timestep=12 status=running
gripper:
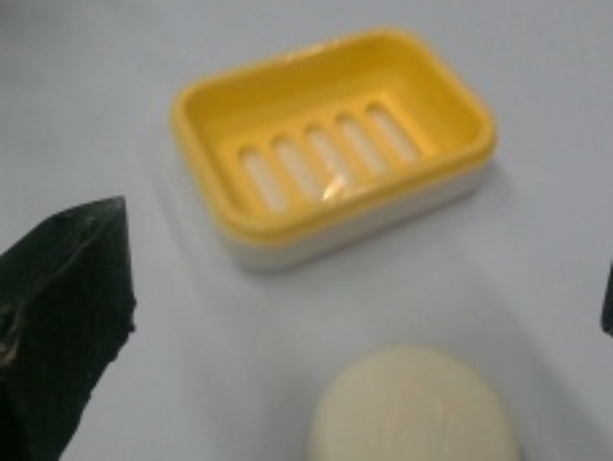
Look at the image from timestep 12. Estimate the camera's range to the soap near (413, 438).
Around 17.7 centimetres
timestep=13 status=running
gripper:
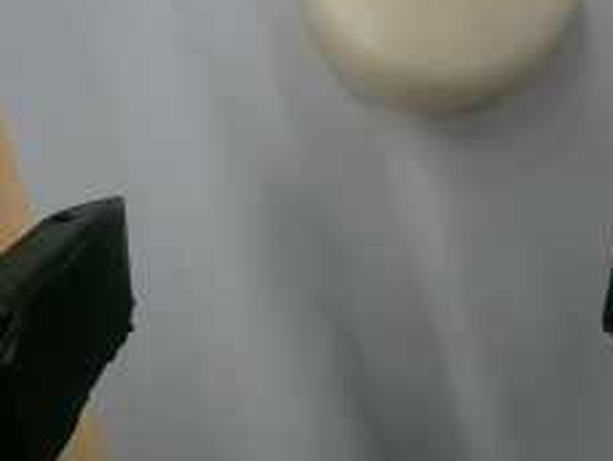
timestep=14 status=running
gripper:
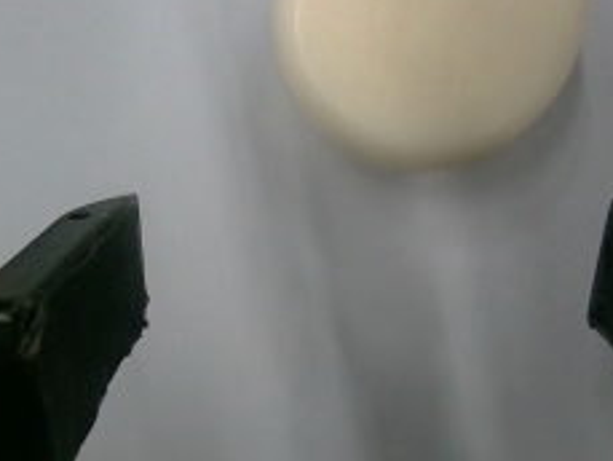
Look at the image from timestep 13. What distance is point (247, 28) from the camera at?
Around 16.1 centimetres
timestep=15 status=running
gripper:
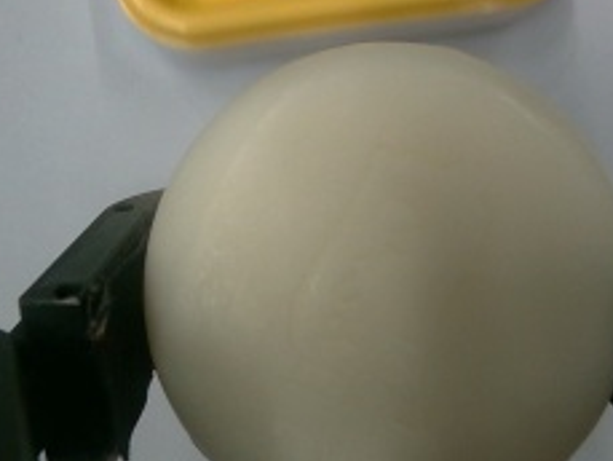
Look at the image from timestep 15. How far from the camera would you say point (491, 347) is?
Around 6.2 centimetres
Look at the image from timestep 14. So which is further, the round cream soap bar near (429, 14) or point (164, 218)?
Point (164, 218)
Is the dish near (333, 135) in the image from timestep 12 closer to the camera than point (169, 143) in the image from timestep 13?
No
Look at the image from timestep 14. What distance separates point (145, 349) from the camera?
Around 16.4 centimetres
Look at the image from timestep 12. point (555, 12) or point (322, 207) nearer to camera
Point (322, 207)
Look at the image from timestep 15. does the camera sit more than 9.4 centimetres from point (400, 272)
No
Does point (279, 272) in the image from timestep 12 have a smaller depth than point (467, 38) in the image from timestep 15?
No
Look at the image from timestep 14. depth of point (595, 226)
Around 15.5 centimetres
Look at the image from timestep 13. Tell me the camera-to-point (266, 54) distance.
Around 16.1 centimetres
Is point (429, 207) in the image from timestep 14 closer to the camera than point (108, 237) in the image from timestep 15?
No
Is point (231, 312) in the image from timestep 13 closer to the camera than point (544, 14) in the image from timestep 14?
No
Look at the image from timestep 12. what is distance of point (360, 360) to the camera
Around 19.4 centimetres
